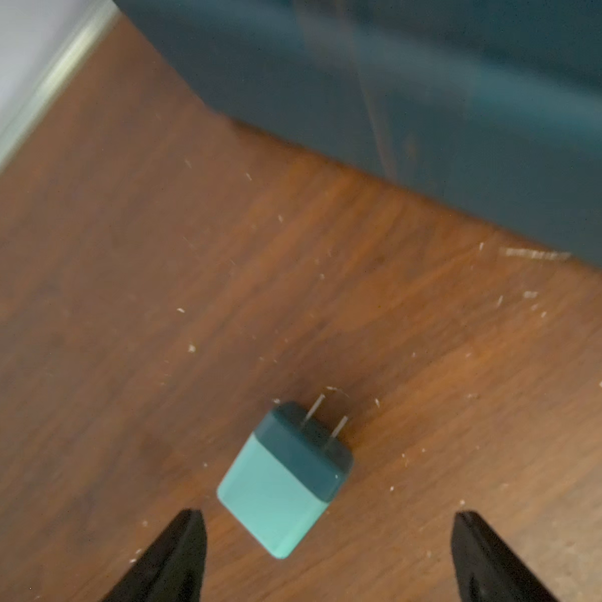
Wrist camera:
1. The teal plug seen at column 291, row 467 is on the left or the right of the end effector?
left
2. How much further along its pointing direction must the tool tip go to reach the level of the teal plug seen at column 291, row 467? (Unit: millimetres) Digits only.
31
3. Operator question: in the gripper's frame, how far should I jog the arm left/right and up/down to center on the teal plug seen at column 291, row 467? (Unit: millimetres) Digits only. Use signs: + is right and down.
-17, 22
